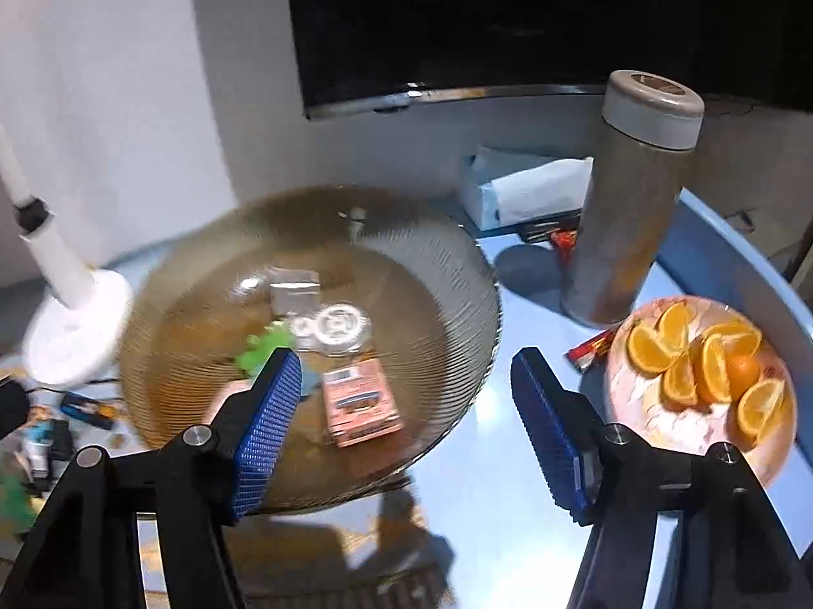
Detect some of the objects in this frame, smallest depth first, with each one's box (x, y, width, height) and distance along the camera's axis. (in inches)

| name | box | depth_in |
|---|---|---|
| metal thermos bottle | [561, 70, 143, 257] | 7.5 |
| orange slice | [693, 335, 38, 69] | 8.5 |
| orange slice | [661, 355, 37, 52] | 9.1 |
| pink small box | [323, 359, 81, 88] | 9.4 |
| pink plate | [606, 295, 191, 192] | 9.6 |
| orange slice | [627, 322, 53, 52] | 10.1 |
| orange slice | [657, 302, 35, 49] | 10.4 |
| red snack wrapper | [566, 326, 52, 45] | 11.0 |
| green plastic gear | [235, 321, 59, 56] | 11.2 |
| large glass bowl | [120, 187, 381, 324] | 13.2 |
| red snack wrapper | [549, 230, 28, 35] | 14.7 |

